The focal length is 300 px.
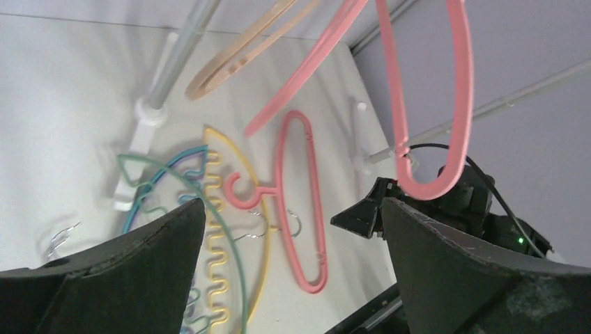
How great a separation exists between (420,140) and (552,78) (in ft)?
0.79

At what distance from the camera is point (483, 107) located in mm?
539

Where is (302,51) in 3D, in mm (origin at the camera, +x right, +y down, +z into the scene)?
(16, -326, 830)

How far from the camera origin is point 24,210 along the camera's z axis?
418mm

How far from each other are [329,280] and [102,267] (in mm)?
631

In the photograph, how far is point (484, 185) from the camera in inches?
15.30

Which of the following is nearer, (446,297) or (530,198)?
(446,297)

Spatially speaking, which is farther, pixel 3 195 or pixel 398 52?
pixel 398 52

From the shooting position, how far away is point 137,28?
591mm

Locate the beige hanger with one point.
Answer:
[192, 90]

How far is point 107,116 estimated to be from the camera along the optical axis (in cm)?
51.3

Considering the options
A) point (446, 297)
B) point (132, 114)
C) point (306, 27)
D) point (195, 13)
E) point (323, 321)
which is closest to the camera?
point (446, 297)

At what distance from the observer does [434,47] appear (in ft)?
2.64

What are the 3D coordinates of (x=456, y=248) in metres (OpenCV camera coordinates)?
(0.045, 0.022, 0.084)

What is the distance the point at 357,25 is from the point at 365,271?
68.7 centimetres

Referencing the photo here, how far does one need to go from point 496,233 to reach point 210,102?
553 mm

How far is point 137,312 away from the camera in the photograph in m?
0.09

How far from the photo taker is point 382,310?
0.70 meters
